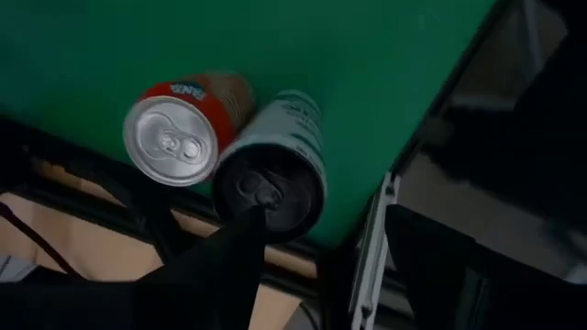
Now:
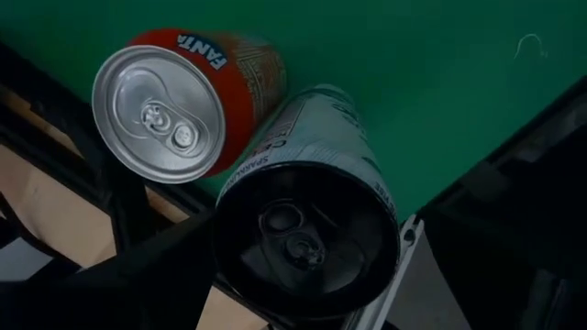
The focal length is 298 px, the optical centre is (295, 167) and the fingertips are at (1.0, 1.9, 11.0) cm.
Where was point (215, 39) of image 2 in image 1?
[195, 81]
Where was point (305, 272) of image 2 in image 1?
[275, 211]
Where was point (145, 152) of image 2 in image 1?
[167, 168]
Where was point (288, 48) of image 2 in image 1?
[251, 71]
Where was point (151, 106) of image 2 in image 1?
[165, 135]
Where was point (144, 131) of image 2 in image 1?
[163, 154]
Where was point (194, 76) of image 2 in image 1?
[188, 109]
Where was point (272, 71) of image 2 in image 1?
[241, 92]
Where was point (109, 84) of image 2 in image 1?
[134, 129]
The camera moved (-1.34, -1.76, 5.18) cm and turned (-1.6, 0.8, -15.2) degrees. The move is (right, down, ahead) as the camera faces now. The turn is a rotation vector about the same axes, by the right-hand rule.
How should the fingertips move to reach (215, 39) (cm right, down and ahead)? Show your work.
In image 1: (195, 81)
Lens distortion: small
Corrected for the turn = (195, 81) rotated by (1.6, -0.8, 15.2) degrees = (217, 47)
Shift in y = 47 - 39 = 8 px, too small to triangulate
Depth: about 11.5 cm
Right of the camera = (x - centre x) * depth / focal length = (215 - 295) * 11.5 / 298 = -3.1 cm
Down from the camera = (y - centre y) * depth / focal length = (39 - 167) * 11.5 / 298 = -4.9 cm
From the fingertips = (right, down, depth) - fingertips = (-3.1, -4.9, 11.5) - (1.0, 1.9, 11.0) = (-4.1, -6.8, 0.5) cm
Would closing now pinch that exact spot? no
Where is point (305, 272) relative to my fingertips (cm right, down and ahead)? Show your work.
In image 1: (275, 211)
Lens distortion: small
Corrected for the turn = (275, 211) rotated by (1.6, -0.8, 15.2) degrees = (261, 195)
Shift in y = 195 - 272 = -77 px
Pixels from centre = 195 - 167 = 28 px
Depth = (focal length * move down - pixels from centre * move ahead) / shift = (298 * (-1.76) - 28 * 5.18) / (-77) = (-524.48 - 145.04) / (-77) = -669.52 / (-77) = 8.7 cm
Right of the camera = (x - centre x) * depth / focal length = (305 - 295) * 8.7 / 298 = 0.3 cm
Down from the camera = (y - centre y) * depth / focal length = (272 - 167) * 8.7 / 298 = 3.1 cm
From the fingertips = (right, down, depth) - fingertips = (0.3, 3.1, 8.7) - (1.0, 1.9, 11.0) = (-0.7, 1.2, -2.3) cm
Would closing now pinch that exact spot? maybe
